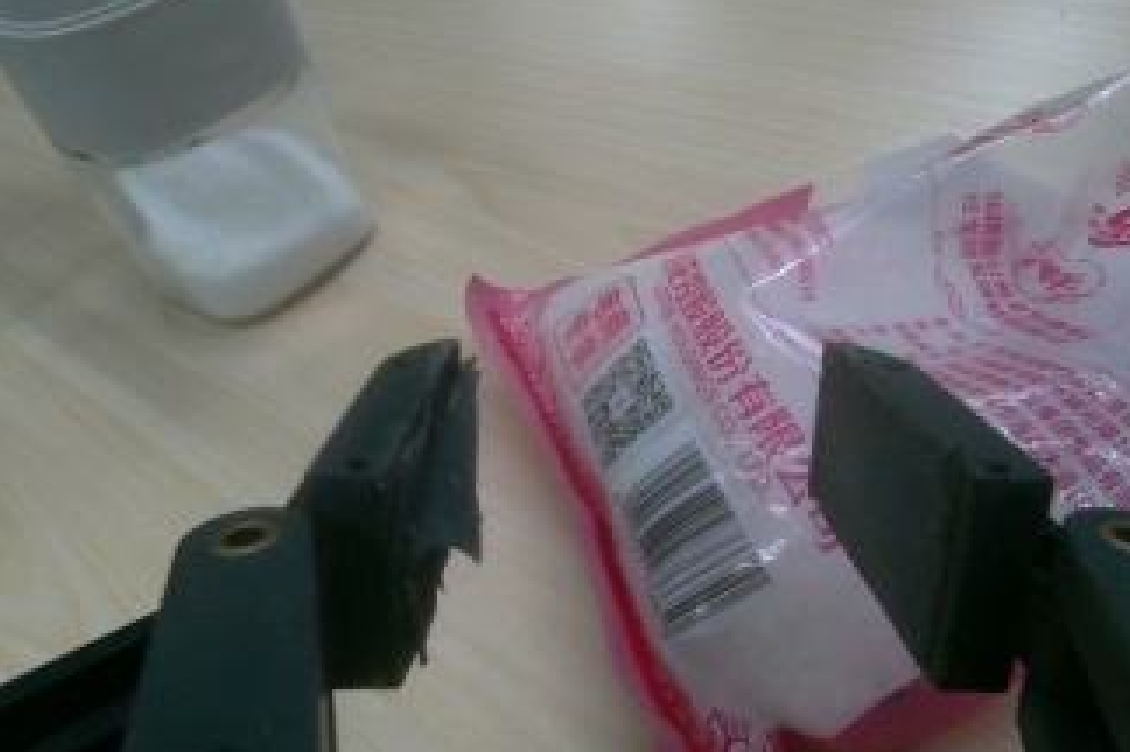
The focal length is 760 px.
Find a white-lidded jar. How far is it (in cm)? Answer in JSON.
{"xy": [134, 26], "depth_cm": 19.0}
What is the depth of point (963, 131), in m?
0.278
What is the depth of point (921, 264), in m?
0.157
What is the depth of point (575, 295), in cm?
18.9
